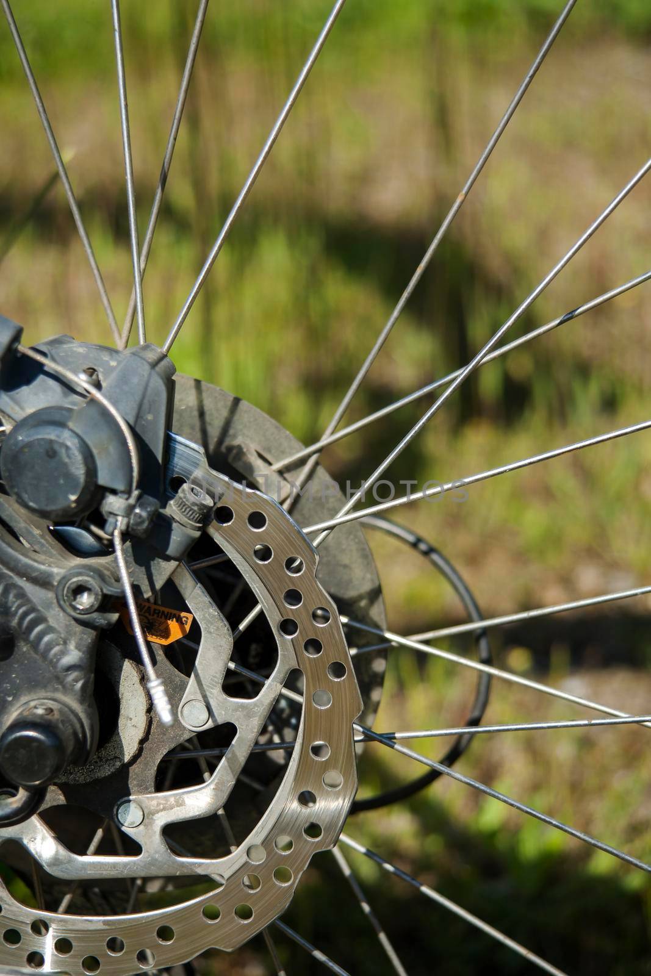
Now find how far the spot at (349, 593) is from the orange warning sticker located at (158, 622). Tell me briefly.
Looks like 78 mm.
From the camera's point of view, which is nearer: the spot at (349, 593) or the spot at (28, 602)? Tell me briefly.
The spot at (28, 602).
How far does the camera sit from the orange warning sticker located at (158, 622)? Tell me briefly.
Close to 423 mm.
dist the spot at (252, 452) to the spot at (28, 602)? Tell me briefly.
roughly 95 mm
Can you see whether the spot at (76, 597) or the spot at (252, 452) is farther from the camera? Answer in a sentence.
The spot at (252, 452), it's more distant.
